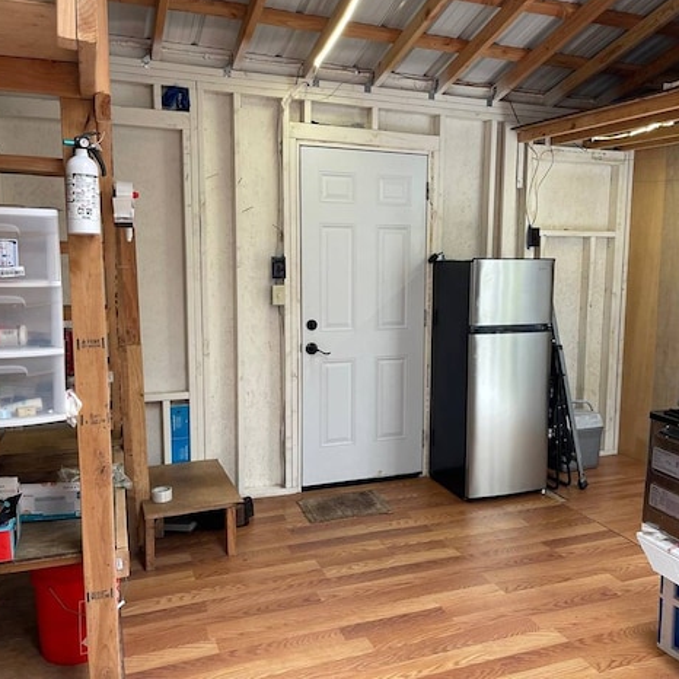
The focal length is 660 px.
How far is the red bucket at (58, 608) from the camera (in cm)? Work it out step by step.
Edges: (55, 566), (67, 665)
Actual span ≈ 36.6 cm
Span in the image = sqrt((67 - 55)^2 + (665 - 566)^2) = 100 px
Depth = focal length * actual span / span in the image = 660 * 36.6 / 100 = 241.6 cm
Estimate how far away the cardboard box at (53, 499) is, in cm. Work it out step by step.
Edges: (18, 505), (80, 501)
Actual span ≈ 22.0 cm
Span in the image = sqrt((80 - 18)^2 + (505 - 501)^2) = 62 px
Depth = focal length * actual span / span in the image = 660 * 22.0 / 62 = 234.2 cm
